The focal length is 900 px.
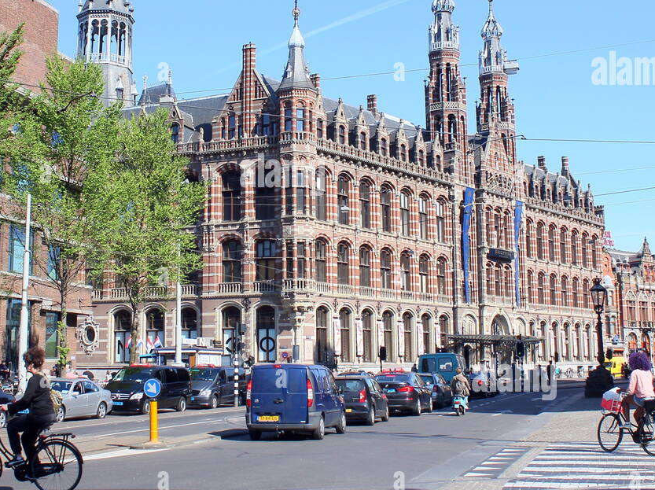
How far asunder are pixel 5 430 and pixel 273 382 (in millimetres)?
9284

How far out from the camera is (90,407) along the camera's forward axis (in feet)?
95.7

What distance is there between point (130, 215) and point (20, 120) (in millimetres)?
10299

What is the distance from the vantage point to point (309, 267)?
178 ft

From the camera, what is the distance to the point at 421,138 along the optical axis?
67.2 meters

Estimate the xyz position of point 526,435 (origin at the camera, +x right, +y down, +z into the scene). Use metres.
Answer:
(4.61, 4.41, 21.47)

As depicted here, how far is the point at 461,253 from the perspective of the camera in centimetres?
7024

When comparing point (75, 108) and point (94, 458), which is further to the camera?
point (75, 108)

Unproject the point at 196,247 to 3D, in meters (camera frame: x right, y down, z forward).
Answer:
(-8.10, 0.15, 55.83)

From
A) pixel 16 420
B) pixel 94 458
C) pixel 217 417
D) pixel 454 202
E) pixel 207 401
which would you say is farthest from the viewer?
pixel 454 202

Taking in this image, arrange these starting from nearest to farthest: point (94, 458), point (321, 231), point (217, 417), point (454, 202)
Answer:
point (94, 458)
point (217, 417)
point (321, 231)
point (454, 202)

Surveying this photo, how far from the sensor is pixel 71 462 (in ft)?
36.1

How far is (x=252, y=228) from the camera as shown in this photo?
55.3 m

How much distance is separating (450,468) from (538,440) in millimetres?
5791

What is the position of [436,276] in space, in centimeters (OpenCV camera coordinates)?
(811, 232, 6794)

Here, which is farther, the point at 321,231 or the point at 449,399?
the point at 321,231

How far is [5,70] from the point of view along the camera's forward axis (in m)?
25.5

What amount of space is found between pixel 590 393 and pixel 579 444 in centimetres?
1907

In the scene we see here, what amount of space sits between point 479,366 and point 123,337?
2508cm

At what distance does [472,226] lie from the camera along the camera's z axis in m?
73.0

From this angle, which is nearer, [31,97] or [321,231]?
[31,97]

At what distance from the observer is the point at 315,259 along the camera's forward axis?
182 ft

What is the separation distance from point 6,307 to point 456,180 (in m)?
39.2
